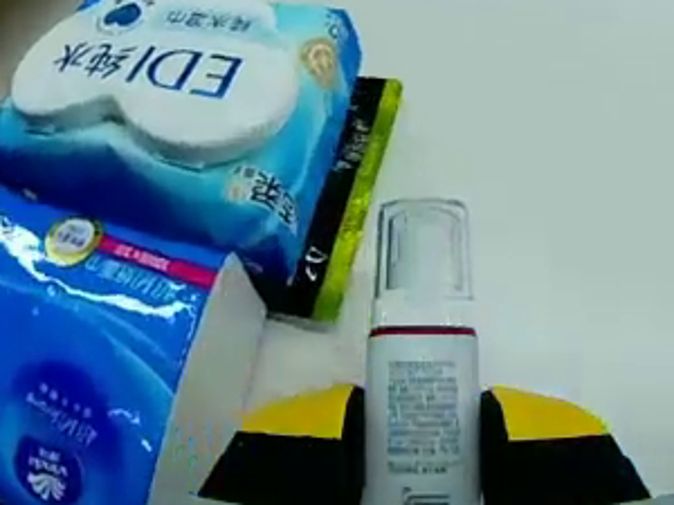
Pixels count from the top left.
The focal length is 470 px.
<question>Report the depth value at the point at (603, 151). Tell me briefly.</question>
<answer>Somewhere near 19.9 cm.</answer>
<question>Camera-wise, the point at (416, 432) or the point at (324, 28), which is closer? Answer in a sentence.</question>
<answer>Pretty sure it's the point at (416, 432).</answer>
<question>I'd like the distance from the camera to the point at (232, 48). Answer in a sentence.</question>
<answer>The point at (232, 48) sits about 14.0 cm away.</answer>
<question>farther from camera: the point at (66, 472) than the point at (88, 221)? Reply YES or NO.</question>
<answer>NO</answer>
